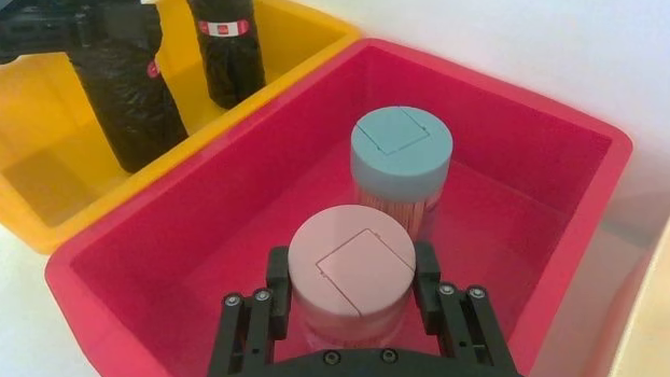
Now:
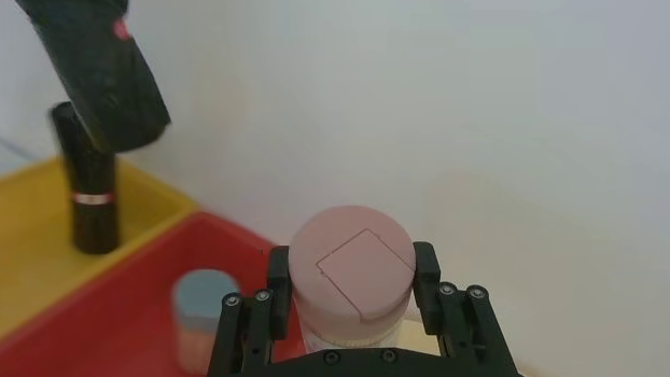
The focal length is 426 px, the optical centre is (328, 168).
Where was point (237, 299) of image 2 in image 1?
on the gripper
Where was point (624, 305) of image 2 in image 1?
out of view
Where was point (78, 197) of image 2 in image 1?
[206, 28]
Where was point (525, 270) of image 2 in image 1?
out of view
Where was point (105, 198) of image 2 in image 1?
[240, 27]
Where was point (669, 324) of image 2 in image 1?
out of view
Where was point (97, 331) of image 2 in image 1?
[250, 198]
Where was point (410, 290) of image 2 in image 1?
on the gripper
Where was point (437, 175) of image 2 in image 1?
out of view
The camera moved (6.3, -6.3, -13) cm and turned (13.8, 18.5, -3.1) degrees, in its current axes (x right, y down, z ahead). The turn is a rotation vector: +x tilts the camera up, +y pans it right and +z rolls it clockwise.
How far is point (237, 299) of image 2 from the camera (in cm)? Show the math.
In image 1: it moves with the camera, so can't triangulate
Depth ≈ 14.8 cm
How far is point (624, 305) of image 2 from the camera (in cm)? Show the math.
In image 1: out of view, so can't triangulate
Depth ≈ 29.9 cm
